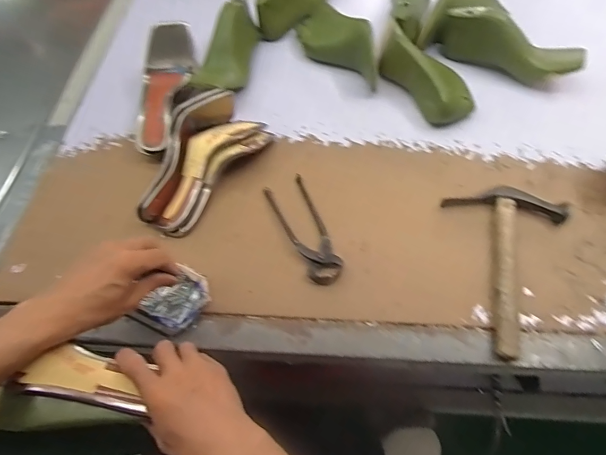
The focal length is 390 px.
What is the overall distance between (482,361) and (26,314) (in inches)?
17.99

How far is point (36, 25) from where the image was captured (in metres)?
1.022

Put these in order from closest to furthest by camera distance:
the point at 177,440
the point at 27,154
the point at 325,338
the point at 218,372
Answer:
1. the point at 177,440
2. the point at 218,372
3. the point at 325,338
4. the point at 27,154

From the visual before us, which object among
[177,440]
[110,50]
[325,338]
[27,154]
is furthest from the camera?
[110,50]

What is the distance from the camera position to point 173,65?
24.88 inches

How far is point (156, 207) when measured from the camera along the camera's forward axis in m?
0.535

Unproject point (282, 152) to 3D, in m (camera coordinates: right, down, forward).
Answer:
(-0.031, -0.114, 0.598)

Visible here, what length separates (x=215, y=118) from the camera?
59.9 centimetres

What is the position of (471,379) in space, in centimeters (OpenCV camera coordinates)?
(33.1, 29.9, 77.4)

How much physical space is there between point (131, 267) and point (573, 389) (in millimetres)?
831

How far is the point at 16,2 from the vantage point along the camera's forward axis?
967mm

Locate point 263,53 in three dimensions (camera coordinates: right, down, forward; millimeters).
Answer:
(-72, -316, 716)

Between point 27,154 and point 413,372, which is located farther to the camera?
point 413,372

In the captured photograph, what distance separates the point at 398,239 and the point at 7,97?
1.069m

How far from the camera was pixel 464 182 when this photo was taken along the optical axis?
0.560m

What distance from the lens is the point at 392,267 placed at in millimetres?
508

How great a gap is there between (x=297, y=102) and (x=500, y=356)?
46.8 centimetres

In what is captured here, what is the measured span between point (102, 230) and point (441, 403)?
68.5 centimetres

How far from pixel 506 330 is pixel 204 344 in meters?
0.342

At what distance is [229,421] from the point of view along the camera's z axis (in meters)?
0.341

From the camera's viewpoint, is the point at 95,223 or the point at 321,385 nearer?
the point at 95,223

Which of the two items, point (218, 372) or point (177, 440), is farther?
point (218, 372)

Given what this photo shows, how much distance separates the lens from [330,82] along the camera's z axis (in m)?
0.673
